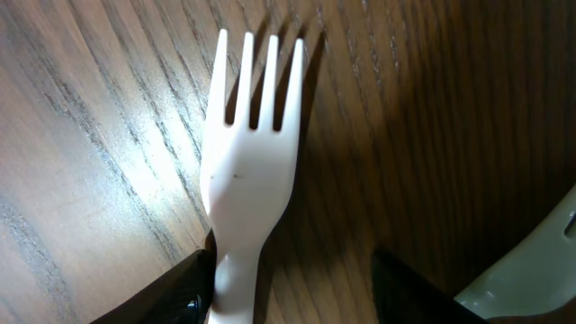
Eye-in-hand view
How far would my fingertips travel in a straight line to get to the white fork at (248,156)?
4.0 cm

